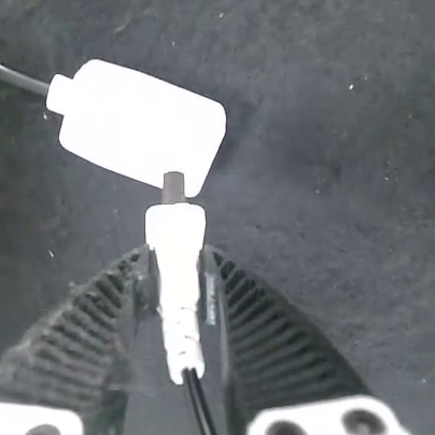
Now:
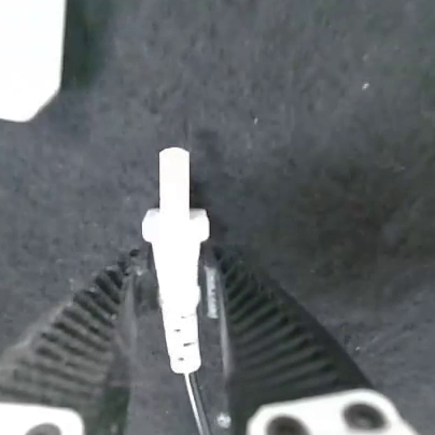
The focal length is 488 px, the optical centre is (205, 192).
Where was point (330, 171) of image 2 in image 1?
[356, 222]
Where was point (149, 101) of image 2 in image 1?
[252, 171]
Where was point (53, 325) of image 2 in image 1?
on the gripper
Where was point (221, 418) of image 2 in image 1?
hidden
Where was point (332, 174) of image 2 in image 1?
[357, 224]
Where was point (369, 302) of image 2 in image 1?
[371, 305]
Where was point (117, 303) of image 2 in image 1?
on the gripper
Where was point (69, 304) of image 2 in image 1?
on the gripper
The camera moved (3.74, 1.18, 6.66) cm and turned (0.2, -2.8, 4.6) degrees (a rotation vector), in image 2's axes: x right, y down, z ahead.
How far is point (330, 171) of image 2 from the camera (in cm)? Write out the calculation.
In image 1: (356, 222)
Lens distortion: small
With the camera's turn undone = (356, 222) rotated by (-0.2, 2.8, -4.6) degrees = (385, 211)
Shift in x = 385 - 330 = 55 px
Pixels from centre = 385 - 205 = 180 px
Depth = (focal length × move right - pixels from centre × move ahead) / shift = (488 × 3.74 - 180 × 6.66) / 55 = (1825.12 - 1198.8) / 55 = 626.32 / 55 = 11.4 cm
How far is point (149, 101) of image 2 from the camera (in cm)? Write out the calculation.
In image 1: (252, 171)
Lens distortion: small
With the camera's turn undone = (252, 171) rotated by (-0.2, 2.8, -4.6) degrees = (274, 168)
Shift in x = 274 - 149 = 125 px
Pixels from centre = 274 - 205 = 69 px
Depth = (focal length × move right - pixels from centre × move ahead) / shift = (488 × 3.74 - 69 × 6.66) / 125 = (1825.12 - 459.54) / 125 = 1365.58 / 125 = 10.9 cm
